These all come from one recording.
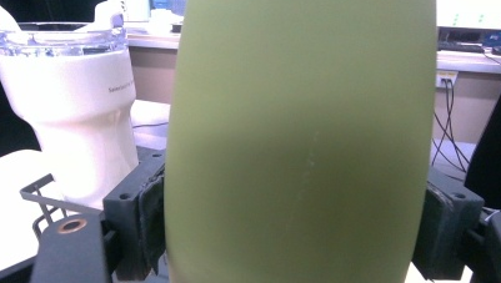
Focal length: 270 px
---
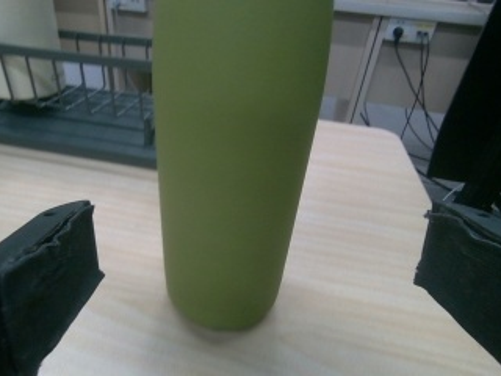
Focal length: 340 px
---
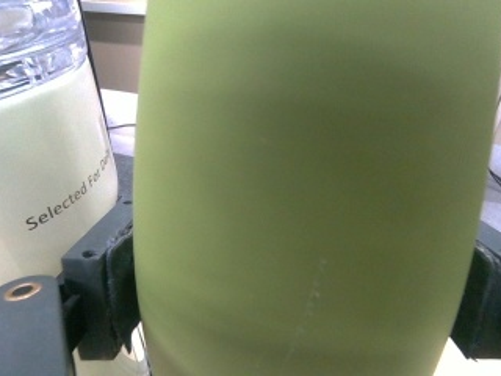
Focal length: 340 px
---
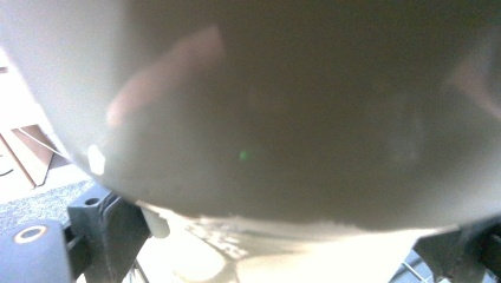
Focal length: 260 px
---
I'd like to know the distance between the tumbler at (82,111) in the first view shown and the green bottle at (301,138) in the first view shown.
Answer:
It's about 0.221 m.
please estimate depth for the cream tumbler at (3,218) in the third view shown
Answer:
It's about 0.081 m away.
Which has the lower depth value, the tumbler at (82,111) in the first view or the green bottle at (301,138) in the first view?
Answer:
The green bottle is the nearer one.
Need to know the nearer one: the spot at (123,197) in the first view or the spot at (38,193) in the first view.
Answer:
It looks like the spot at (123,197) in the first view is nearer.
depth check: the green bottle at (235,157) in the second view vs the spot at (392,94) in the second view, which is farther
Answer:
That would be the spot at (392,94) in the second view.
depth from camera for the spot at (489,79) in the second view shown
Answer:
About 1.157 m.
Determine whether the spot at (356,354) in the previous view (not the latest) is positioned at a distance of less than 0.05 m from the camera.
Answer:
no
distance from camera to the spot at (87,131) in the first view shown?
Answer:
I'd say 0.230 m.
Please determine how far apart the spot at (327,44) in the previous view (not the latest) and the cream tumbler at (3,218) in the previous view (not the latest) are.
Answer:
approx 0.082 m
